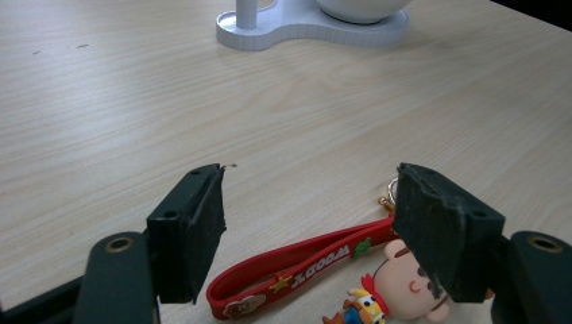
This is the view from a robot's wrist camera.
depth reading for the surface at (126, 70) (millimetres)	229
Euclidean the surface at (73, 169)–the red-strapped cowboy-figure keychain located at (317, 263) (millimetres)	141
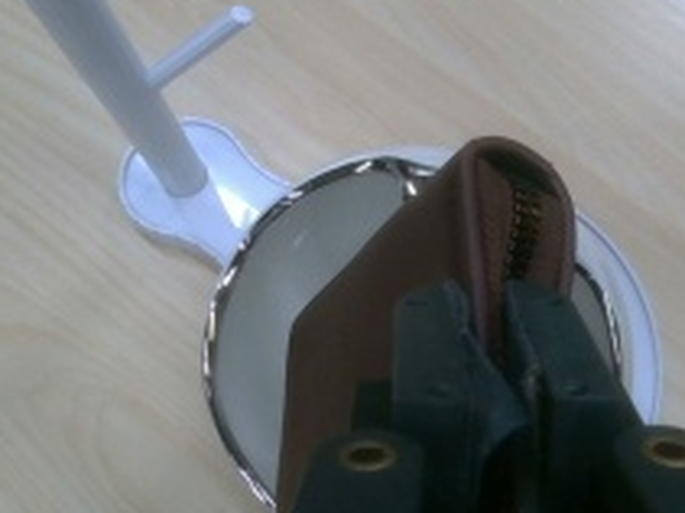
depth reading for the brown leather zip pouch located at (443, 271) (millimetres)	134
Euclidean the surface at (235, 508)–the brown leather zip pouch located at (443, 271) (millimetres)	189
